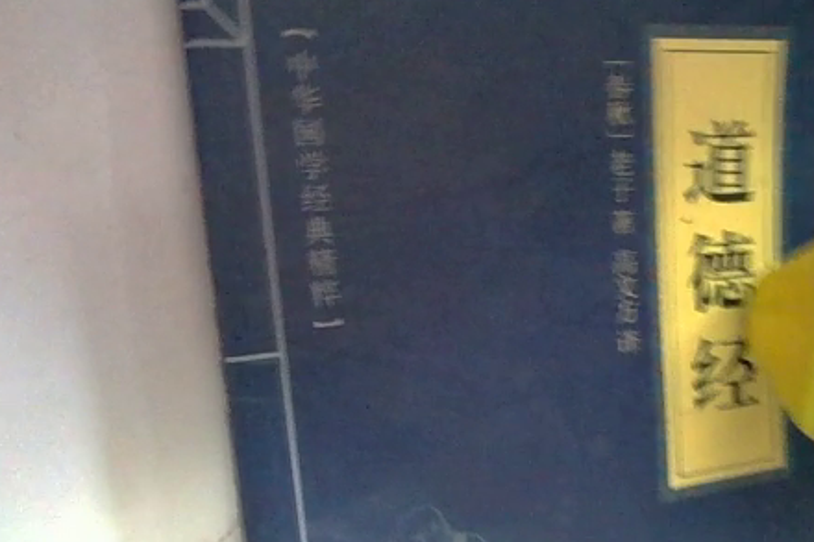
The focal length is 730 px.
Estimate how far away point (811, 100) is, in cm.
15.9
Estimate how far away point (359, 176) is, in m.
0.130
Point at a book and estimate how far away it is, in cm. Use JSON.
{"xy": [507, 184], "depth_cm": 14.1}
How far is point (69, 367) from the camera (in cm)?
11.4
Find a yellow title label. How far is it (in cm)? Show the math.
Position in the image: (716, 87)
Edge pixels: (718, 39), (718, 481)
Size in the image = 481 - 39 = 442 px
Physical size ≈ 9.4 cm
Distance = focal length * physical size / size in the image = 730 * 9.4 / 442 = 15.5 cm
